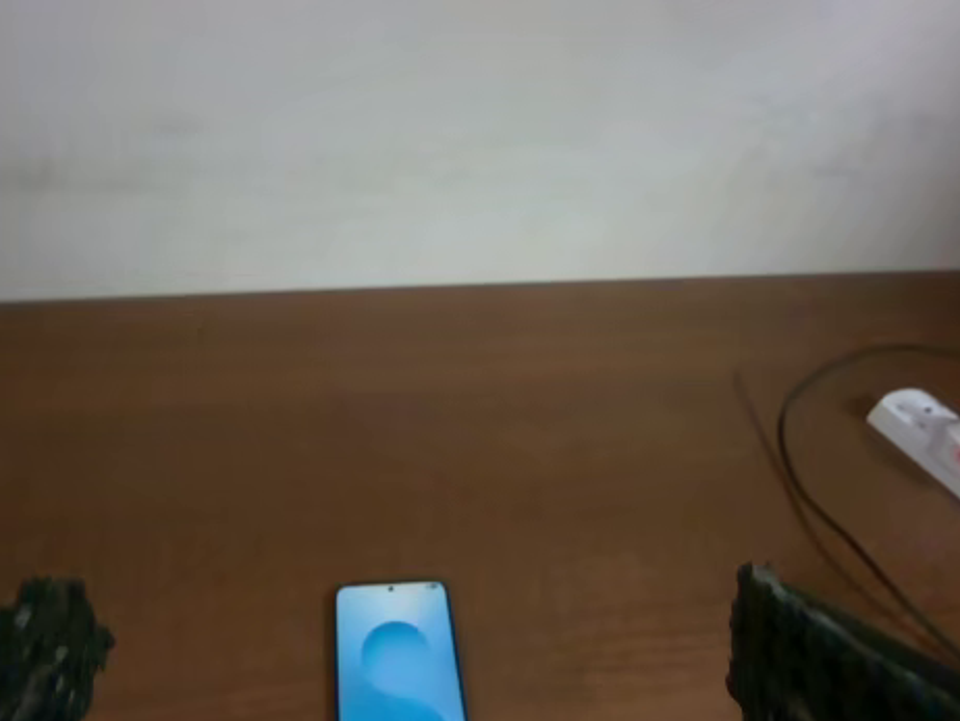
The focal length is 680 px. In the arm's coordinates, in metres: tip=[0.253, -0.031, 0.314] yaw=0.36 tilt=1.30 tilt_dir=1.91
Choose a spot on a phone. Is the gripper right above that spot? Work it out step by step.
Phone: at (397, 661)
Going straight down, the gripper lands: below the image
Offset right in the image ≈ 0.018 m
Offset up in the image ≈ 0.142 m
Image right, in the arm's axes = (cos(yaw), sin(yaw)) = (cos(0.36), sin(0.36)) = (0.936, 0.352)
Image up, in the arm's axes = (-sin(yaw), cos(yaw)) = (-0.352, 0.936)
Move = offset right × image right + offset up × image up = 0.018 × (0.936, 0.352) + 0.142 × (-0.352, 0.936) = (-0.033, 0.139) m
Goal = tip + move = (0.253, -0.031) + (-0.033, 0.139) = (0.220, 0.108) m
Length of the move = √((-0.033)² + 0.139²) = 0.143 m
Lined up (within 0.02 m)? 0.143 ≥ 0.02, so no
